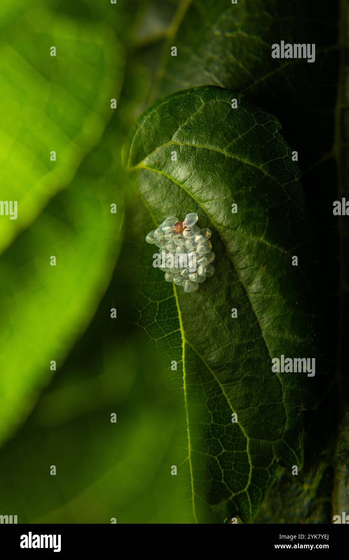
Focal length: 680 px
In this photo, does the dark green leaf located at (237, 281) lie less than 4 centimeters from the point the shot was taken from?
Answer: no
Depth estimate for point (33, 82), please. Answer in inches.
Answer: roughly 3.6 inches
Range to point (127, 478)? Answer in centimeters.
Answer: roughly 11.0 centimeters
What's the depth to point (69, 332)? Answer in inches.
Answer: roughly 3.7 inches
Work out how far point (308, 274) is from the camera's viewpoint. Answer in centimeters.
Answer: roughly 8.3 centimeters
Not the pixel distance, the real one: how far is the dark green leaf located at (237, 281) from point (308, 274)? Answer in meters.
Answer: roughly 0.009 meters
